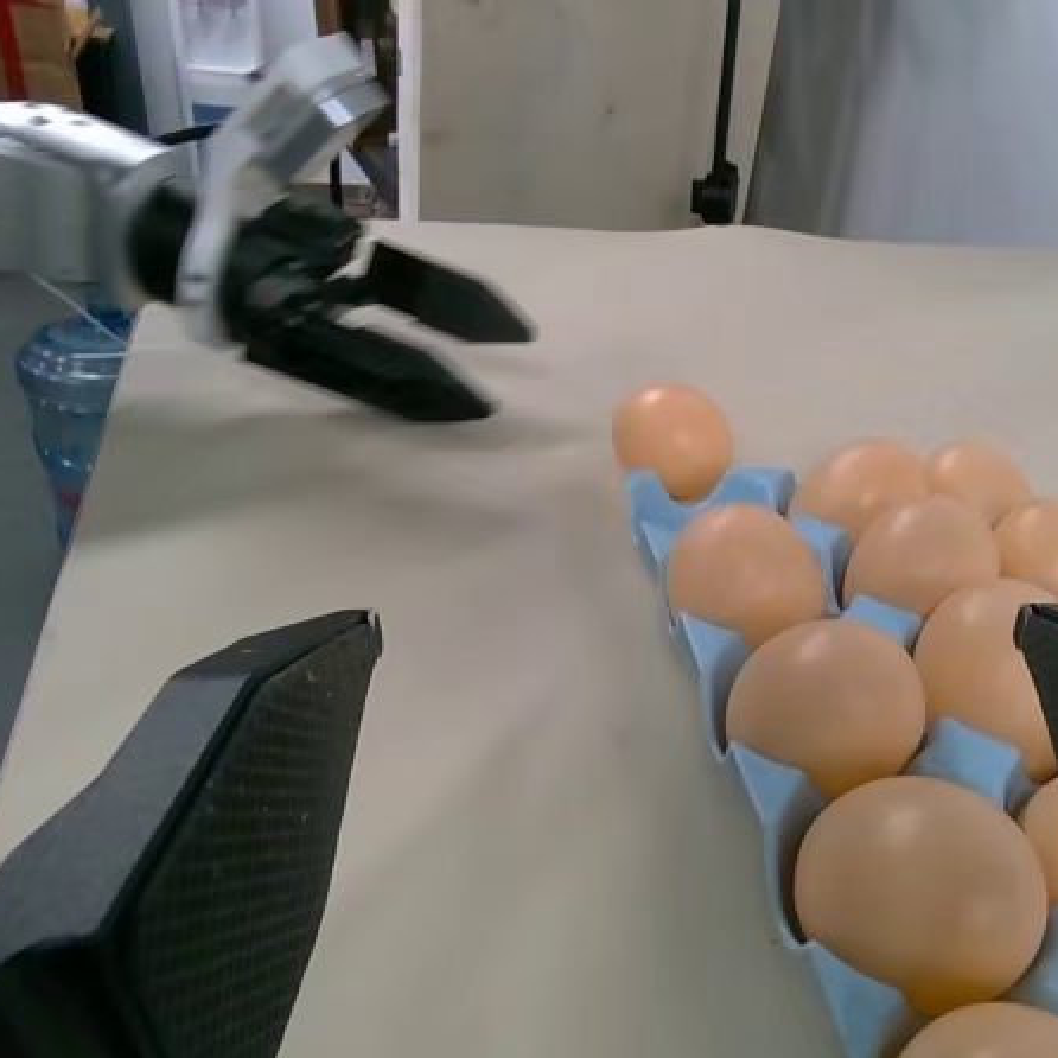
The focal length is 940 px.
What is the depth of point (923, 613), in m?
0.246
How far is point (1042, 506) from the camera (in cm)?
27.9
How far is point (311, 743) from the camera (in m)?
0.083
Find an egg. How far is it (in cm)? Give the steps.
Pixel: (919, 883)
Edges: (868, 974), (984, 800)
Apparent size = √((984 − 868)² + (974 − 800)²) = 209 px
Physical size ≈ 3.8 cm
Distance from the camera = focal length × physical size ÷ apparent size = 940 × 3.8 ÷ 209 = 17.1 cm
